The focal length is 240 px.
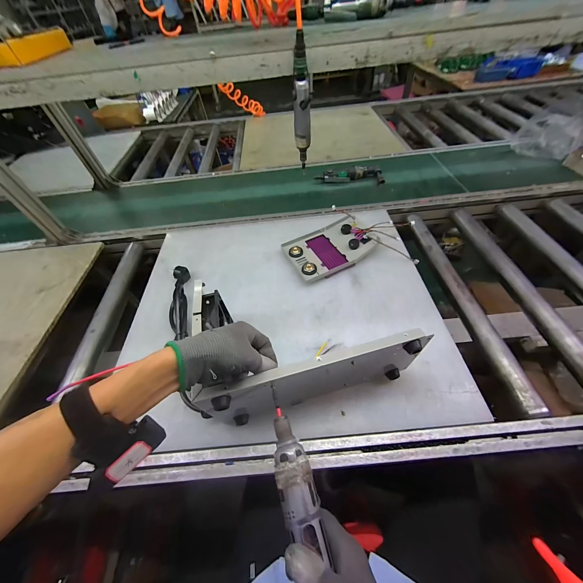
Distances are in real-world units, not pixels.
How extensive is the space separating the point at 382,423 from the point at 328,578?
0.237 metres

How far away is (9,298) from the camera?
648 mm

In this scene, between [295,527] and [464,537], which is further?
[464,537]

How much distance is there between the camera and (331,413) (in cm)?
43.1

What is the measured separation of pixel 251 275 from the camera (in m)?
0.634

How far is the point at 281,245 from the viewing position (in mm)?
674

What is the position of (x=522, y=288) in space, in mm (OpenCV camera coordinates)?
(550, -6, 582)

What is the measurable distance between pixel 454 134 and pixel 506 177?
0.510 meters

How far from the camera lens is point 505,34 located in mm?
508

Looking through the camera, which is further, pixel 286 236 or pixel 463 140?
pixel 463 140

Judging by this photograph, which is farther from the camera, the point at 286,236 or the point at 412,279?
the point at 286,236

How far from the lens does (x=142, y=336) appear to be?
57.0 centimetres

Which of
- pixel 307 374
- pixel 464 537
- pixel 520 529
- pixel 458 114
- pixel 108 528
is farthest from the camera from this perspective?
pixel 458 114

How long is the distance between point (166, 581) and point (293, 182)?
1.471m

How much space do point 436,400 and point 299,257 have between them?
16.87 inches

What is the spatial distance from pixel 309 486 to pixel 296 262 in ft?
1.533

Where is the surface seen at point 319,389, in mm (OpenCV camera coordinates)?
(51, 179, 446)

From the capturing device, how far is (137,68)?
0.510 m

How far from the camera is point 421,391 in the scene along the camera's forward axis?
44.6cm

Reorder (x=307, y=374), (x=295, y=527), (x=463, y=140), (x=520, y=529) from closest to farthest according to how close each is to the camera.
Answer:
(x=295, y=527)
(x=307, y=374)
(x=520, y=529)
(x=463, y=140)

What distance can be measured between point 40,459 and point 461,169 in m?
1.233

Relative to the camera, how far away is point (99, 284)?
82.4 cm

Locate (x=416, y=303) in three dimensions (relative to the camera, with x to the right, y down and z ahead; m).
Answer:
(0.282, 0.027, 0.552)
